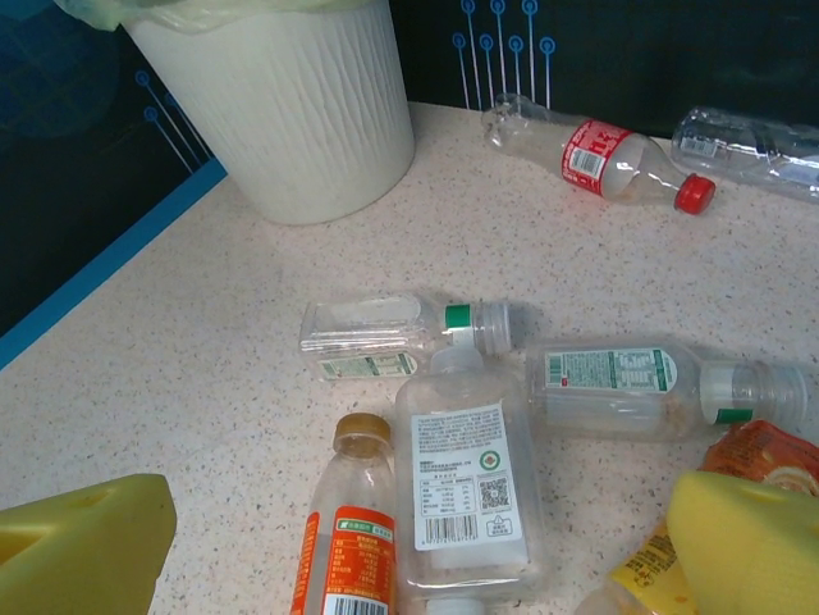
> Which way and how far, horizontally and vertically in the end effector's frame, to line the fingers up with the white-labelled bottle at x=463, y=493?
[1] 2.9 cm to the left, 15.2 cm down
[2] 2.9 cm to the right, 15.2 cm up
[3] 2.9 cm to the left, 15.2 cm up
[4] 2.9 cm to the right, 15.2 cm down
4
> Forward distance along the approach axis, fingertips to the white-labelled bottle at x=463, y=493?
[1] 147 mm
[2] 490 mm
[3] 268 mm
1
